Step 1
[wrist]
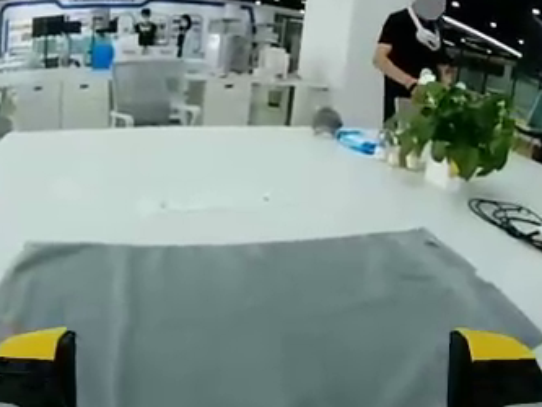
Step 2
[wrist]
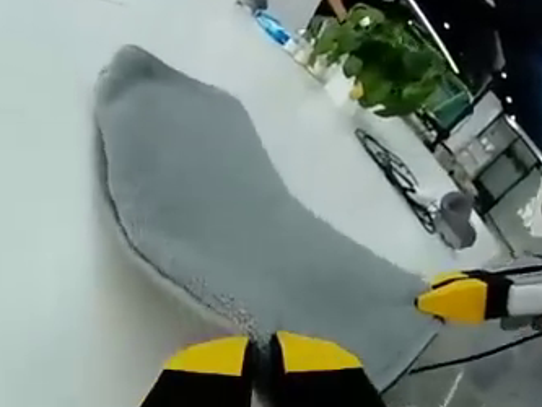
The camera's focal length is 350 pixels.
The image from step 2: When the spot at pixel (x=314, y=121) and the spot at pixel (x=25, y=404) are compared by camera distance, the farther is the spot at pixel (x=314, y=121).
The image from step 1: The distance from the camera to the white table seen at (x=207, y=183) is 72.6 cm.
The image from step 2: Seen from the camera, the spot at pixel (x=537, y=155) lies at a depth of 460.5 cm.
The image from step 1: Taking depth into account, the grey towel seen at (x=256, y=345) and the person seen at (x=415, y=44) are 174.7 cm apart.
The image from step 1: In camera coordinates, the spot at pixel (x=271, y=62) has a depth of 336.7 cm.
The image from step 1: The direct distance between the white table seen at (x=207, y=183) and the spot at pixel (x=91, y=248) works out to 31.6 cm.
